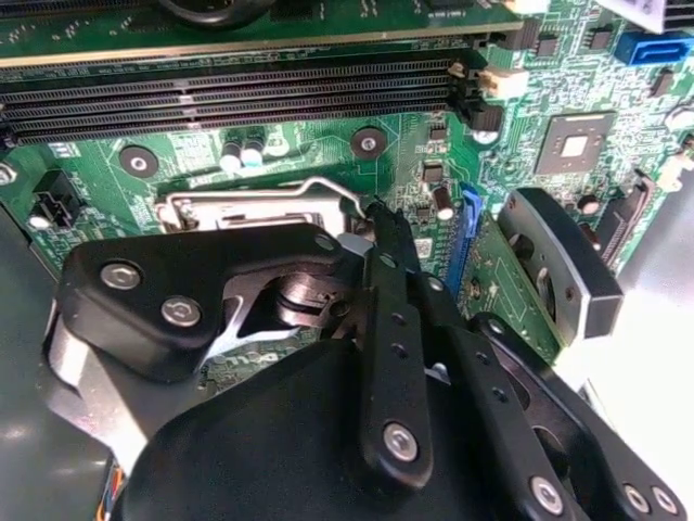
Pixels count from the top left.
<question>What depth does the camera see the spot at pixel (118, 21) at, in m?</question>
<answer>0.095 m</answer>
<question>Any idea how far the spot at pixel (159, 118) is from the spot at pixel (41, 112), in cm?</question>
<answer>3.2 cm</answer>
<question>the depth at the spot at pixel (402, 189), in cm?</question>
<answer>16.1 cm</answer>
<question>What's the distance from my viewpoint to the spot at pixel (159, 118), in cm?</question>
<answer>12.6 cm</answer>
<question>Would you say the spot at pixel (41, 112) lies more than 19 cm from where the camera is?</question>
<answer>no</answer>
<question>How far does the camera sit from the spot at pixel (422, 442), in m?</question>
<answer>0.065 m</answer>
